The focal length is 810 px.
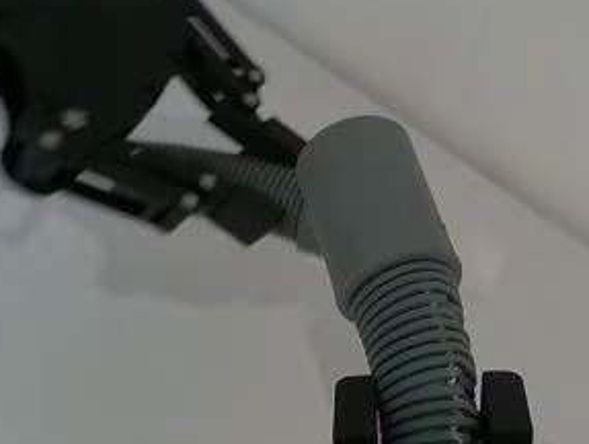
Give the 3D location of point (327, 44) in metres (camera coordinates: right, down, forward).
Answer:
(0.020, -0.100, 0.475)

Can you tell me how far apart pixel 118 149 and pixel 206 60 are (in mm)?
39

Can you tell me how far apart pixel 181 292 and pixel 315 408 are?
77mm

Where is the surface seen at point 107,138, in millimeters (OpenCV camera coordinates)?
(-46, -20, 212)

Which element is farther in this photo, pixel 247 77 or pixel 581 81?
pixel 581 81

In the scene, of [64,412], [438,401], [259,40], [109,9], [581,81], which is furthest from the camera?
[259,40]

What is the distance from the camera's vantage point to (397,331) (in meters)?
0.159

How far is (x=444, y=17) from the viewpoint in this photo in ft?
1.317

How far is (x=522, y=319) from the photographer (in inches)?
12.98

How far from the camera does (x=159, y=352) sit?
306 mm

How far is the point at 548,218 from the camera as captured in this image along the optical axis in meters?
0.391

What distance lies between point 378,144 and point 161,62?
7.9 centimetres

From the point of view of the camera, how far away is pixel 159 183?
0.222 meters

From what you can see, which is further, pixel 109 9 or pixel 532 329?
pixel 532 329

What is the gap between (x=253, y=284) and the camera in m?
0.337

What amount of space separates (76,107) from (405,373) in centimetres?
10.6

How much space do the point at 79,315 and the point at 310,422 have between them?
0.328 ft

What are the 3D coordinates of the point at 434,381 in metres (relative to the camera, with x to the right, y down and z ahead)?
(0.027, 0.031, 0.154)

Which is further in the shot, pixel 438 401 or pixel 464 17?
pixel 464 17

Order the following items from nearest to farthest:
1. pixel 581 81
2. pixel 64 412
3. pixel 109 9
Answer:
pixel 109 9 → pixel 64 412 → pixel 581 81

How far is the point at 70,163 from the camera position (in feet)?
0.690

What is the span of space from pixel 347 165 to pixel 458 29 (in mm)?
250

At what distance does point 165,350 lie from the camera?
12.11 inches
